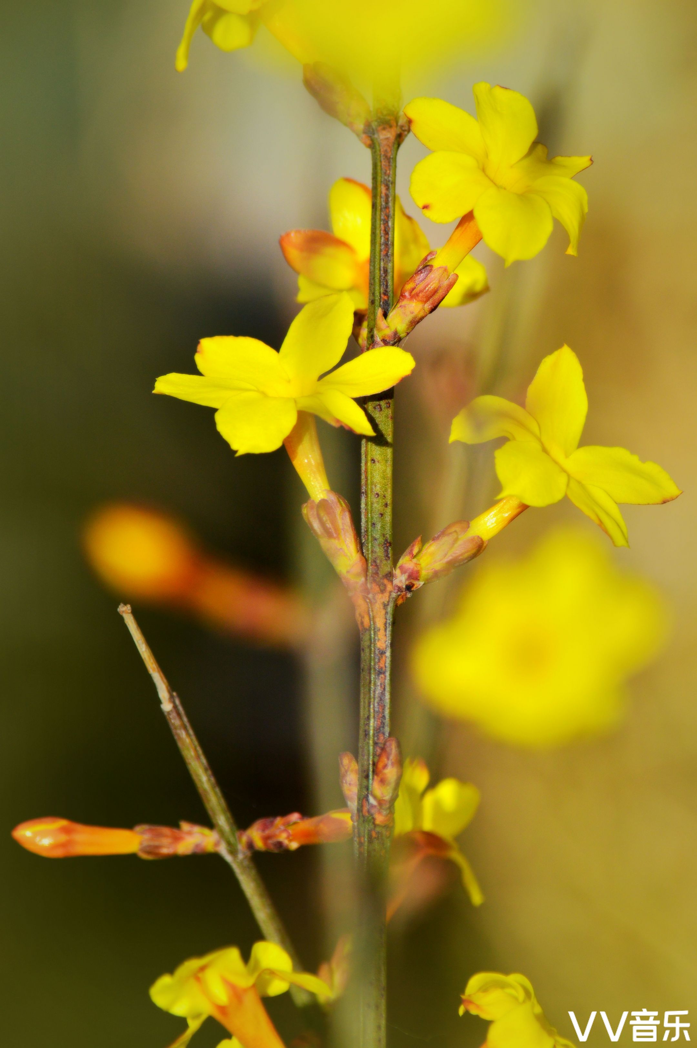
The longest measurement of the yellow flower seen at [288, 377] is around 2.1 centimeters.
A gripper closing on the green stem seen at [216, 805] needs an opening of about 0.2 centimeters.
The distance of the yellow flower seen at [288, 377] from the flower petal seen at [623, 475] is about 3.0 centimeters.
